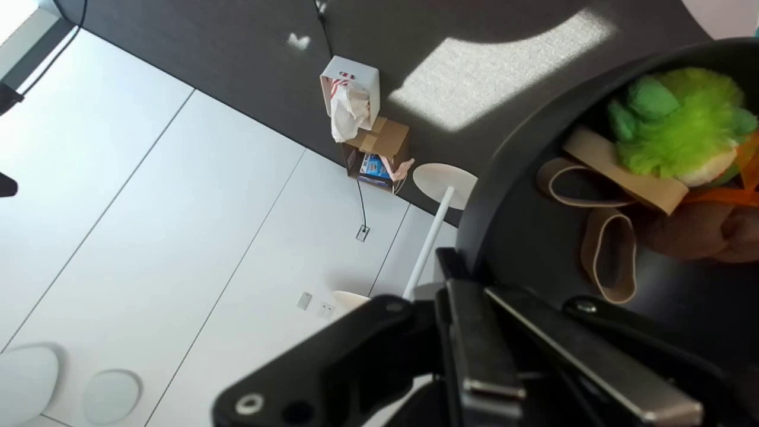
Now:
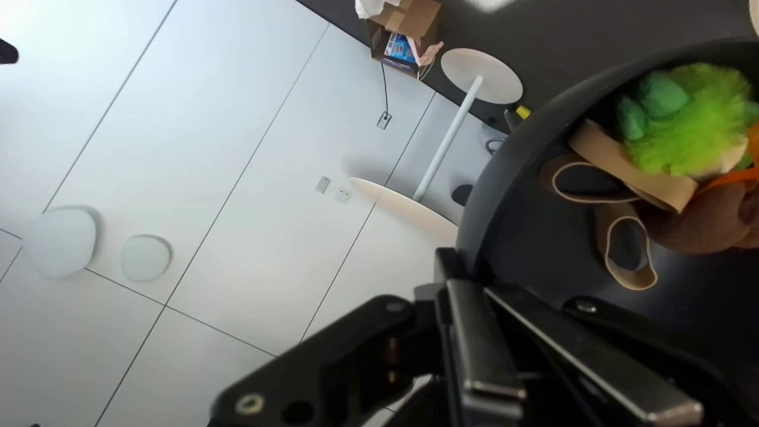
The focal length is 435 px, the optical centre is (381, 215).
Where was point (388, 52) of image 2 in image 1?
[363, 170]
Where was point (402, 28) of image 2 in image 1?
[376, 148]
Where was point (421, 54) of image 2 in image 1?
[394, 170]
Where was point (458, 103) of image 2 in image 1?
[432, 213]
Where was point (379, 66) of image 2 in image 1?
[355, 183]
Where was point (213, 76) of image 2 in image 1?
[194, 201]
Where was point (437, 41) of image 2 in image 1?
[409, 158]
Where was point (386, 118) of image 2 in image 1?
[365, 231]
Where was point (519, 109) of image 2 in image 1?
hidden
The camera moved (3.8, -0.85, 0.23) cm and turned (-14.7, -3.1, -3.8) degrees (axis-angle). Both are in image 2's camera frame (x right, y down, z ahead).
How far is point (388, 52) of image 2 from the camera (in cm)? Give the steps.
In image 1: (363, 170)
Lens distortion: small
Without the rotation = (363, 170) rotated by (14.7, 3.1, 3.8) degrees = (393, 51)
Parallax in x = 393 - 388 = 5 px, too small to triangulate
Depth ≈ 305.3 cm
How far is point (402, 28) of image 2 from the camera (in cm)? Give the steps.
In image 1: (376, 148)
Lens distortion: small
Without the rotation = (376, 148) rotated by (14.7, 3.1, 3.8) degrees = (409, 27)
Parallax in x = 409 - 402 = 7 px, too small to triangulate
Depth ≈ 259.9 cm
